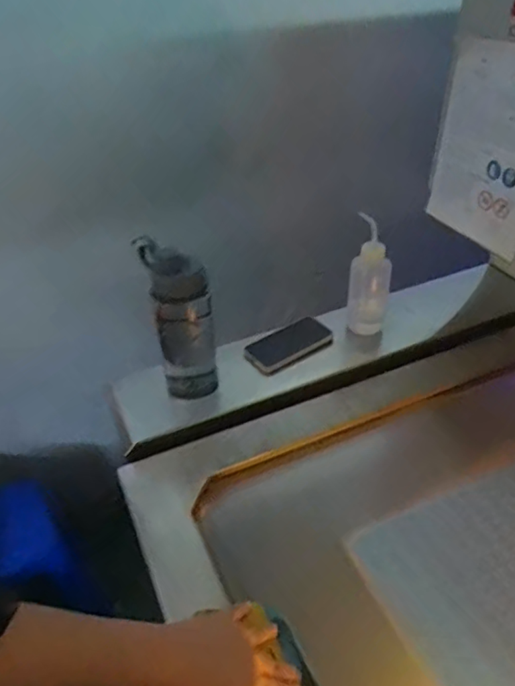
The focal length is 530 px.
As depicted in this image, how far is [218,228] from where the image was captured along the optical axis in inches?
55.86

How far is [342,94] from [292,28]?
28.0 cm

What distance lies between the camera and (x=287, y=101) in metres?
1.32

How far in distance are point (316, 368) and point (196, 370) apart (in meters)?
0.22

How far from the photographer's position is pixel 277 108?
127.6 cm

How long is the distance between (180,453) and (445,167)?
2.083 ft

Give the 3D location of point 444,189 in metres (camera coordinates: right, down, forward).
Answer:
(0.320, -0.264, 0.909)

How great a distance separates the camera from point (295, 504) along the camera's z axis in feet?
2.68

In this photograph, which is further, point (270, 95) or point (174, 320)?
point (270, 95)

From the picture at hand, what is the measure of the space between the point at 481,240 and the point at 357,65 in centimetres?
68.5

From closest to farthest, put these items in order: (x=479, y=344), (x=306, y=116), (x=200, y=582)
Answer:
(x=200, y=582)
(x=479, y=344)
(x=306, y=116)

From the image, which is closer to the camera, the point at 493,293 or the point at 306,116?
the point at 493,293

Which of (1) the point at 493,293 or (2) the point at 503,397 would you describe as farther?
(1) the point at 493,293

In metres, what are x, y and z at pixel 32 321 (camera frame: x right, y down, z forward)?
(-0.636, -0.062, 1.498)

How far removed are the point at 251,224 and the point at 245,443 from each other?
30.11 inches

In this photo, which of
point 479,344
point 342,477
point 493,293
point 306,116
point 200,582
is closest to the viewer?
point 200,582

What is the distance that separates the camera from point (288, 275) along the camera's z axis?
1531 millimetres

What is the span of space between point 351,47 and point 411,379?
2.793 ft

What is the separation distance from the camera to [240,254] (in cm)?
145.9

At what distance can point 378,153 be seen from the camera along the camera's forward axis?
1514mm

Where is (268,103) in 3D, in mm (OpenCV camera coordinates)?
(26, -568, 1257)

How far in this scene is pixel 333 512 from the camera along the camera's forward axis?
2.708ft

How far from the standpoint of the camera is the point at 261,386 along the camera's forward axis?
89.8 centimetres
